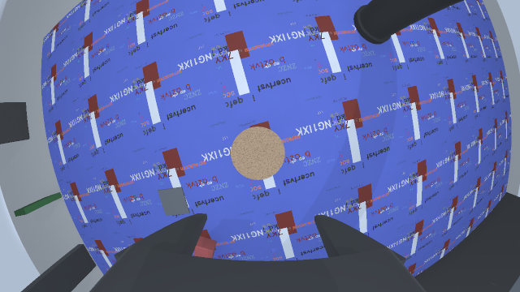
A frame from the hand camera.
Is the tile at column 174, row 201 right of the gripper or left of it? left
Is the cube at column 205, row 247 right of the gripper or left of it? left
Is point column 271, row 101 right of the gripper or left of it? right
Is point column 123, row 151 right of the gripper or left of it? left
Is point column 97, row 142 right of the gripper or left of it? left
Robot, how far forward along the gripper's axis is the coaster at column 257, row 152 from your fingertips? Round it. 23 centimetres
